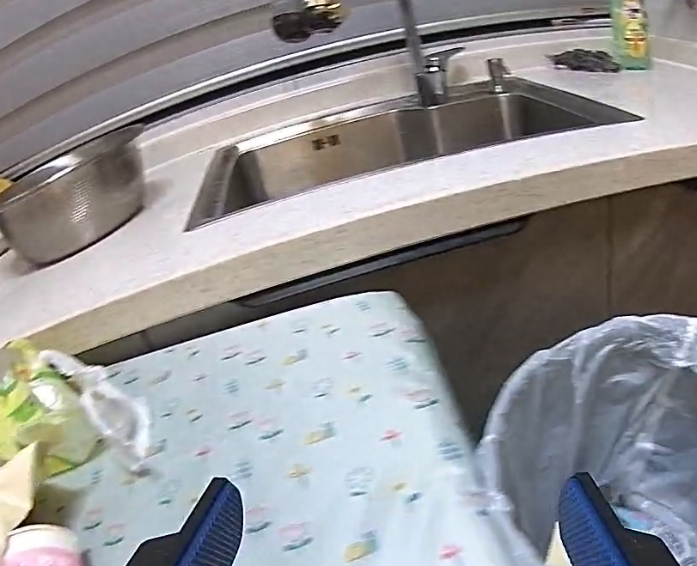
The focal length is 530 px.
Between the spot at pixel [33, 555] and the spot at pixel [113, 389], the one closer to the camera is the spot at pixel [33, 555].
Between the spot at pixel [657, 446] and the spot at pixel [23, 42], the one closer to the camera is the spot at pixel [657, 446].
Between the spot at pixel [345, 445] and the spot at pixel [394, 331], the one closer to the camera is the spot at pixel [345, 445].
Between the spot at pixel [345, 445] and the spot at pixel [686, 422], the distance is 27.6 centimeters.
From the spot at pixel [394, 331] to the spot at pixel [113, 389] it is 24.7 centimeters.
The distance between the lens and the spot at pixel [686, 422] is 35.7 centimeters.
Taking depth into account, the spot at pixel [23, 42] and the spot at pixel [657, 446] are 121.1 centimeters apart.
